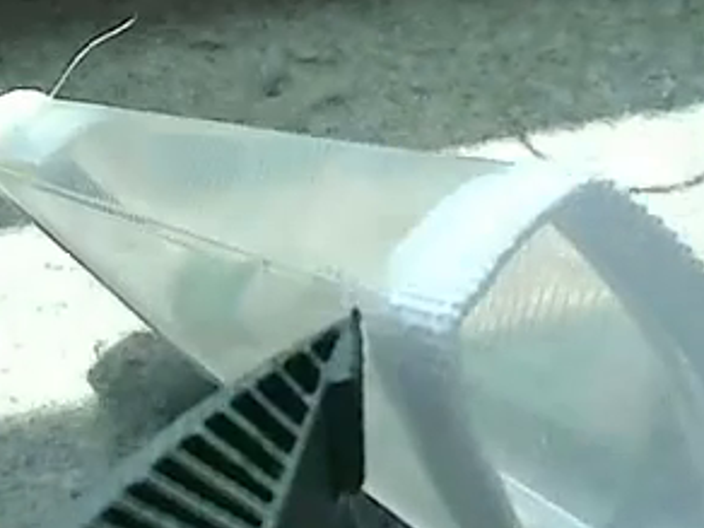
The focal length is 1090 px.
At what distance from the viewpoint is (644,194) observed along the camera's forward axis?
380mm

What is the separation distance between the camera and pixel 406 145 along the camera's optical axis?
38.6cm

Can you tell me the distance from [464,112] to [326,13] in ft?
0.234

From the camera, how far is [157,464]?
0.106 m

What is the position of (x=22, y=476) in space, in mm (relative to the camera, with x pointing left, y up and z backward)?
(91, -59, -317)

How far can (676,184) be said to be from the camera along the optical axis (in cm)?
38.1

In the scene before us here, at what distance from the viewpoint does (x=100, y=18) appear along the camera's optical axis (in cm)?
41.7

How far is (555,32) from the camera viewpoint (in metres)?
0.422

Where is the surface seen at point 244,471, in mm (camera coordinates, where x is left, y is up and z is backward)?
(10, -19, -105)

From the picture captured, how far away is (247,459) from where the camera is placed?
10.8 cm

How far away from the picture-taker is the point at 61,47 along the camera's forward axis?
0.408m

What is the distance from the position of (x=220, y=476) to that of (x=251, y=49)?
32.3 centimetres

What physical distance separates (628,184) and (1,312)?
213mm

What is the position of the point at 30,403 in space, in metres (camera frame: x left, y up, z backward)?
(0.093, -0.040, -0.329)

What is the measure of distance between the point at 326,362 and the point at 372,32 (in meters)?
0.310

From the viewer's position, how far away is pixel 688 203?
37.7cm
